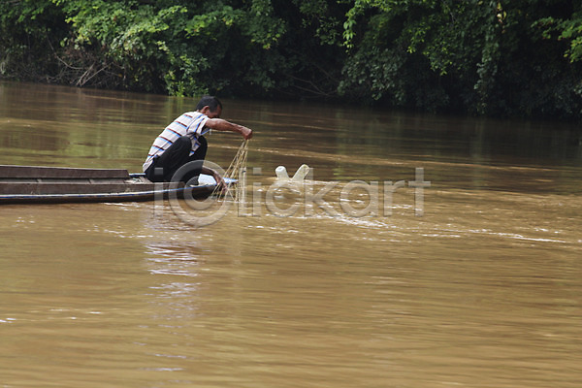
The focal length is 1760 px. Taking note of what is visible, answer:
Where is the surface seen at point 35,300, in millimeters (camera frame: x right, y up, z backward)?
(-1376, -572, -9469)

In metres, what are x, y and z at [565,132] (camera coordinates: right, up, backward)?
(7.01, 1.57, -44.81)

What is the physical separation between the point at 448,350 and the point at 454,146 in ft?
81.9

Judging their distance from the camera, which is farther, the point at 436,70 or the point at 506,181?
the point at 436,70

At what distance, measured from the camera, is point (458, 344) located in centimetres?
864

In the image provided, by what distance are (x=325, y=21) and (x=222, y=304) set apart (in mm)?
51648

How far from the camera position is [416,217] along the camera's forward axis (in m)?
16.6

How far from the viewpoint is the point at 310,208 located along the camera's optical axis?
1737 cm

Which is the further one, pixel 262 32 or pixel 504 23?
pixel 262 32

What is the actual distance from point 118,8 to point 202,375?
5228cm

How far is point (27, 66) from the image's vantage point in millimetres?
67812

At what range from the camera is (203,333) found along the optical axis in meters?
8.65

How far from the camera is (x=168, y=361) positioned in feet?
25.5

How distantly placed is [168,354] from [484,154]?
75.7 ft

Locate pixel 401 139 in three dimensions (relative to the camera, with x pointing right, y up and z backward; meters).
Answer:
(2.23, 1.11, -35.66)

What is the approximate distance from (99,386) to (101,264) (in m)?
4.32

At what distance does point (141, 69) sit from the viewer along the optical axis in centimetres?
6003

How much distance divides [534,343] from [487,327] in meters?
0.50

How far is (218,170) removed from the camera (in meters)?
21.9

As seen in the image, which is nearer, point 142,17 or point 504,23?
point 504,23

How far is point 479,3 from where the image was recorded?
45.4 meters

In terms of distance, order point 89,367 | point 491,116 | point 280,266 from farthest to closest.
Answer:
point 491,116
point 280,266
point 89,367

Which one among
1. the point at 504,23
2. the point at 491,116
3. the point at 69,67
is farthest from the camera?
the point at 69,67
